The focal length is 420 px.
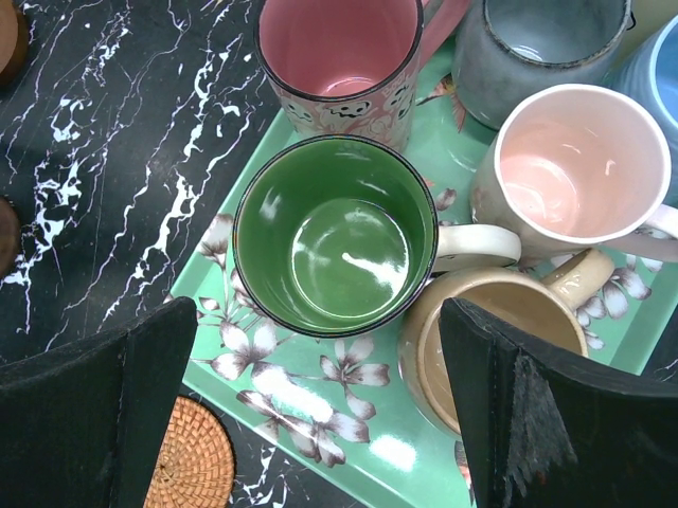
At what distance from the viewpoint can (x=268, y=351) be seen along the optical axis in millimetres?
309

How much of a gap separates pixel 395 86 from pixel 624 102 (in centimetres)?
12.2

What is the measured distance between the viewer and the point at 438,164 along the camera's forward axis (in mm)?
314

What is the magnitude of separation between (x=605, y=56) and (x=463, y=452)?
0.260 m

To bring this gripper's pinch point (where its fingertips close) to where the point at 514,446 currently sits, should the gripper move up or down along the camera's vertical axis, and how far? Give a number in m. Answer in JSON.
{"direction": "down", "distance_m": 0.024}

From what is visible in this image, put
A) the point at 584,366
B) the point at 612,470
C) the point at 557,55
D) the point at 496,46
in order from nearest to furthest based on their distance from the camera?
the point at 612,470
the point at 584,366
the point at 496,46
the point at 557,55

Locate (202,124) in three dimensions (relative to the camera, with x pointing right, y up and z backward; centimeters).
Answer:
(-11.4, 11.1, -34.5)

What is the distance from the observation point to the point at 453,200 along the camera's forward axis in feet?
1.012

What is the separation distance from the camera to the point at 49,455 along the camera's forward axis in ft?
0.232

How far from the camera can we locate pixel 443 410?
206 mm

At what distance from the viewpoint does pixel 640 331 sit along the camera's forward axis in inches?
11.00

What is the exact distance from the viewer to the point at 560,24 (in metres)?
0.281

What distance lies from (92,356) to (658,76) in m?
0.379

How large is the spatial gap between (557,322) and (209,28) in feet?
1.160

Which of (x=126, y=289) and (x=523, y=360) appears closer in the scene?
(x=523, y=360)

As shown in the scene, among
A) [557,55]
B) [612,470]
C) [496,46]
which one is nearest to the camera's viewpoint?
[612,470]

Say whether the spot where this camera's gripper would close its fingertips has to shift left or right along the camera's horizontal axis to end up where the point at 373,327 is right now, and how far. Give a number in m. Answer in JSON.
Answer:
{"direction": "right", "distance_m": 0.024}

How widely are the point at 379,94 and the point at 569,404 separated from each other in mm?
174

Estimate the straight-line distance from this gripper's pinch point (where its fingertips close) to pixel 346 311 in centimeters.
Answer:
14.8

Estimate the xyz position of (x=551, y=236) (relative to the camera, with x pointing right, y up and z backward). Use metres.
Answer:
(0.108, 0.011, -0.212)

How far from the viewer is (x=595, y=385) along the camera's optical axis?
0.067 metres

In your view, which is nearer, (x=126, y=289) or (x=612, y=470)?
(x=612, y=470)

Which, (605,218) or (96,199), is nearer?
(605,218)

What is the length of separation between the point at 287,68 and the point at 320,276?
138 millimetres

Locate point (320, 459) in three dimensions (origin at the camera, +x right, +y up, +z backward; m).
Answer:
(-0.013, -0.140, -0.288)

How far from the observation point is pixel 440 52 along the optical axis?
1.068 feet

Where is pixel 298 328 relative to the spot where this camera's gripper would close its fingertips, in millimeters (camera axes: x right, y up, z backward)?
(-12, -17, -50)
